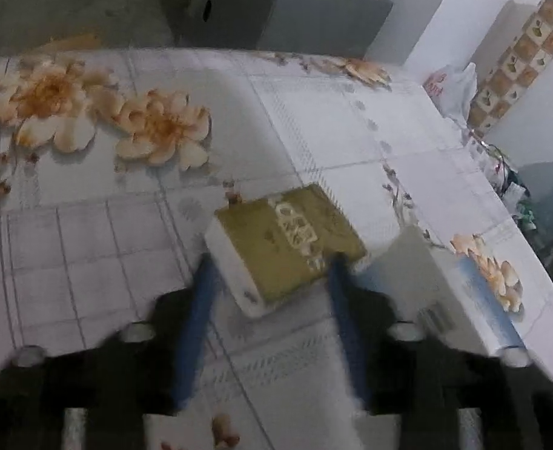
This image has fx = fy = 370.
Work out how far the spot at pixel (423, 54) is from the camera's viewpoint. 1248 mm
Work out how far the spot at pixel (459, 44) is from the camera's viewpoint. 1312 mm
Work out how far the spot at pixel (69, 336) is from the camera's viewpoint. 150 mm
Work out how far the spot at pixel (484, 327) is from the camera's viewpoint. 142 mm
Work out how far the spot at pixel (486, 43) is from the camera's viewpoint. 1366 mm
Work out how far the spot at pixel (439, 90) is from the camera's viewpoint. 1370 mm
